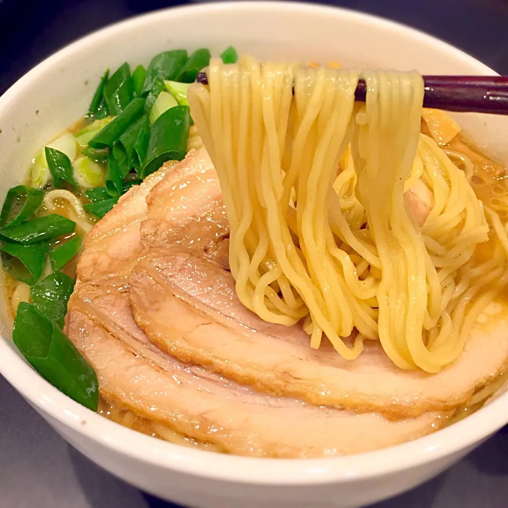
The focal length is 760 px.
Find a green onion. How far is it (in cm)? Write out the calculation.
Pixel: (54, 355)
Endpoints: (17, 308), (97, 407)
Size in pixels = sqrt((97 - 17)^2 + (407 - 308)^2) = 127 px
True size ≈ 3.6 cm
Depth = focal length * true size / size in pixels = 760 * 3.6 / 127 = 21.5 cm
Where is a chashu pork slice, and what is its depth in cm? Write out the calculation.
Pixel: (192, 383)
Endpoints: (76, 285), (393, 444)
Size in pixels = sqrt((393 - 76)^2 + (444 - 285)^2) = 355 px
True size ≈ 10.4 cm
Depth = focal length * true size / size in pixels = 760 * 10.4 / 355 = 22.3 cm
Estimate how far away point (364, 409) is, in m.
0.22
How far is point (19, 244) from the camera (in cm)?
26.5
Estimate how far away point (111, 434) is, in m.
0.19
